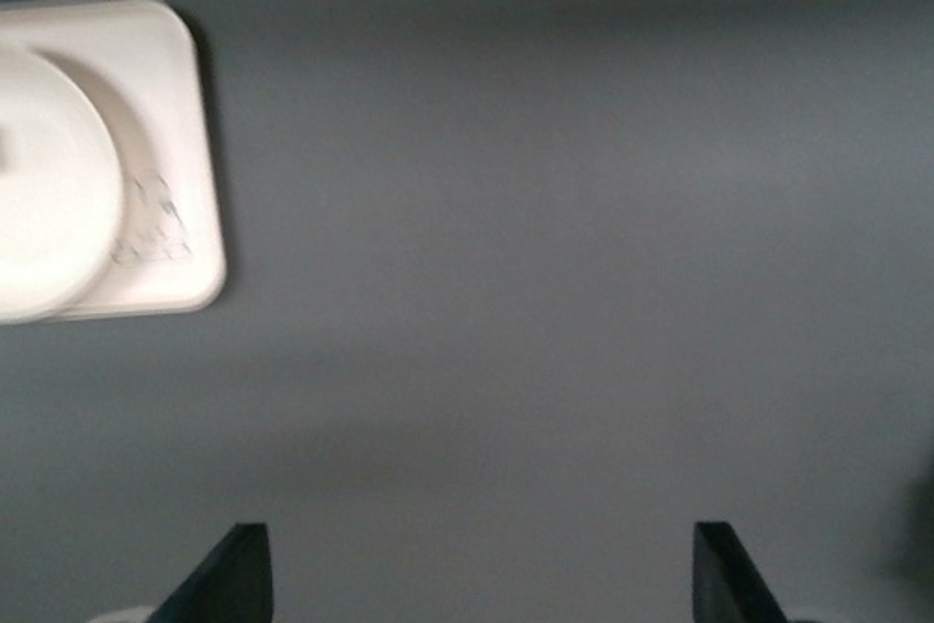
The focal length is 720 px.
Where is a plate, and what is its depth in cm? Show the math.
Pixel: (15, 235)
Edges: (19, 47), (19, 318)
Apparent size = 318 - 47 = 271 px
Real size ≈ 20.1 cm
Depth = focal length * real size / apparent size = 720 * 20.1 / 271 = 53.4 cm
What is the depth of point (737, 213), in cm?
52.7
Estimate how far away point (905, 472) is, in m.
0.556
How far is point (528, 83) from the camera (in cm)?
51.6
